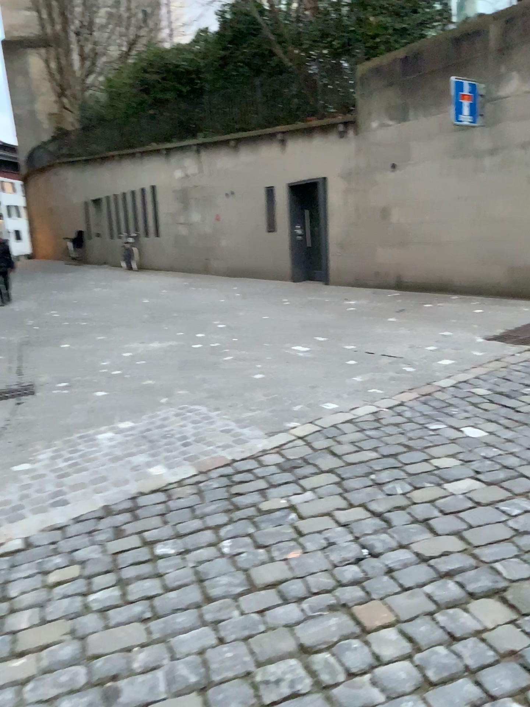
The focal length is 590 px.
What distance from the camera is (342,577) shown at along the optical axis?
2.19m

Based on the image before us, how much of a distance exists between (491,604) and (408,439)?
1514 millimetres

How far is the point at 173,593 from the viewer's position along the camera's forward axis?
219 cm

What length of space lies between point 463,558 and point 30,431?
10.3 ft

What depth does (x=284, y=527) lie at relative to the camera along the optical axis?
102 inches

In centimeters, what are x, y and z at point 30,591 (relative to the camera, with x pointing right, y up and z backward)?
(-92, -96, -231)

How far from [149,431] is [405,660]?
2.53m

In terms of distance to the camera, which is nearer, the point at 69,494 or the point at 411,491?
the point at 411,491

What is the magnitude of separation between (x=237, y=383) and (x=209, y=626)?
2.90 m

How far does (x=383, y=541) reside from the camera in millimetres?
2393

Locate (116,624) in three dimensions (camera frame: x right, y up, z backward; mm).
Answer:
(-519, -977, -2059)

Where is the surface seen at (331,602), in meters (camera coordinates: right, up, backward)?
(0.24, -0.90, -2.05)

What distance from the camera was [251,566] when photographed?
2.32m

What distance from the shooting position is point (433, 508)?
2.61m

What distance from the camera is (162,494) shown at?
9.98ft

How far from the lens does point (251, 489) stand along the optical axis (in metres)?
3.01

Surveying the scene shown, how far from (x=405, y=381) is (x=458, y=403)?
1.97 feet

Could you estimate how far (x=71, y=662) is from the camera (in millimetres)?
1894

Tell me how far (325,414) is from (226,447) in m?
0.79
